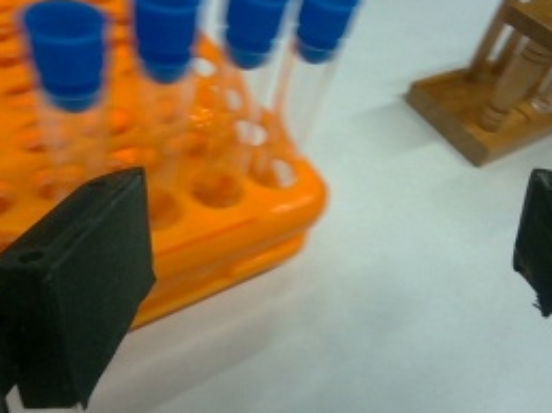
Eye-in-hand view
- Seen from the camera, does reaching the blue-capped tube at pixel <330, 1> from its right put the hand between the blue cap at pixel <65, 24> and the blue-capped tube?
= no
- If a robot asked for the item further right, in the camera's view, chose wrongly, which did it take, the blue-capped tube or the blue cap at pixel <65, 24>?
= the blue cap
